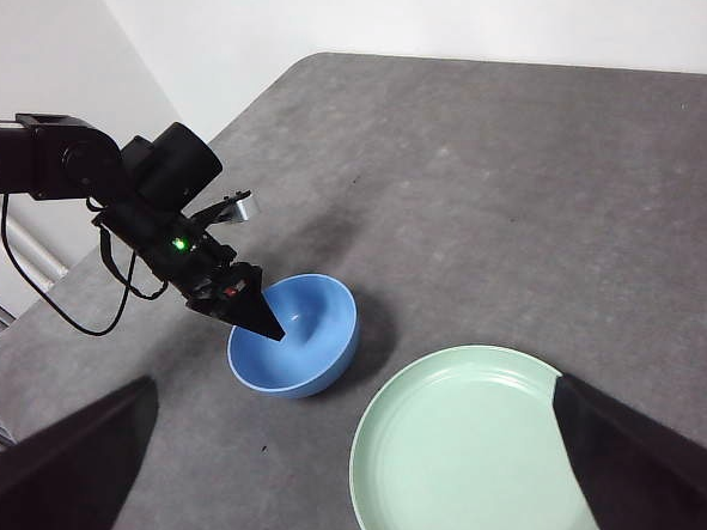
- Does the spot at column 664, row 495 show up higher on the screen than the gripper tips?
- no
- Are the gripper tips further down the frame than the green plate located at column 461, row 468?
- no
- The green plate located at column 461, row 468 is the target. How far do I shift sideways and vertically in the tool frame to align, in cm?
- 8.4 cm right / 23.9 cm down
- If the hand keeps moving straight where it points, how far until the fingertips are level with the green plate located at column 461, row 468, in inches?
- 9.5 in
